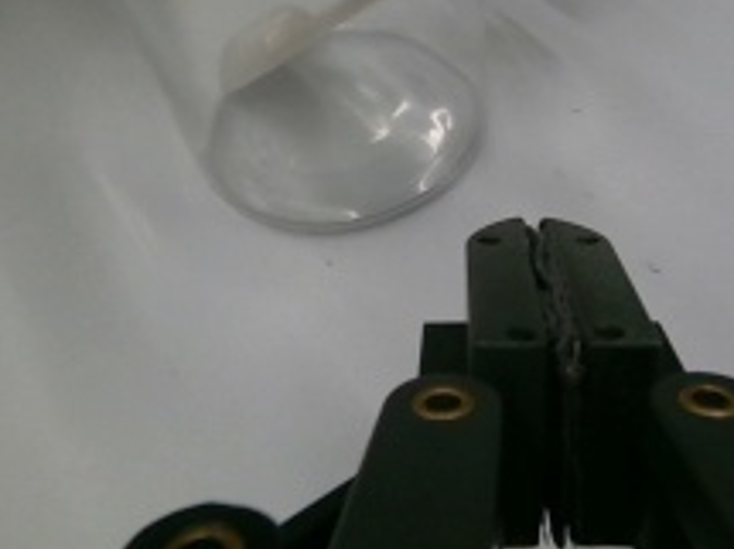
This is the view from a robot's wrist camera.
[request] closer one? the spot at pixel (52,366) / the spot at pixel (722,434)
Answer in a sentence.
[reply] That's the spot at pixel (722,434).
[request] Compute the norm of the vector from the spot at pixel (349,216) to the spot at pixel (722,434). Answer in a sentence.
[reply] The distance is about 129 mm.
[request] Depth to the spot at pixel (349,216), please. Tell me briefly.
[reply] 183 mm or so.
[request] Okay, the spot at pixel (489,312) versus the spot at pixel (343,168): which one's closer to the camera? Answer in a sentence.
[reply] The nearer one is the spot at pixel (489,312).
[request] distance the spot at pixel (445,199) and the spot at pixel (52,366)
Tell me briefly.
[reply] Estimated: 97 mm.
[request] What's the distance to the spot at pixel (595,124) from the camera position? Answer in a sentence.
[reply] The camera is 189 mm from the spot at pixel (595,124).
[request] How far back from the lens is the spot at pixel (445,199)? Answer in a sentence.
[reply] I'd say 185 mm.
